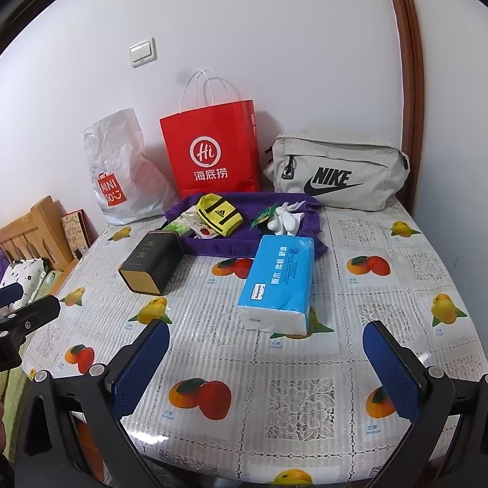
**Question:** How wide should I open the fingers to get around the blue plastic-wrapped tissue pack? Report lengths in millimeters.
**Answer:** 90 mm

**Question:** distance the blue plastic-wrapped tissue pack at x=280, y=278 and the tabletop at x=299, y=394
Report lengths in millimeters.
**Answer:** 154 mm

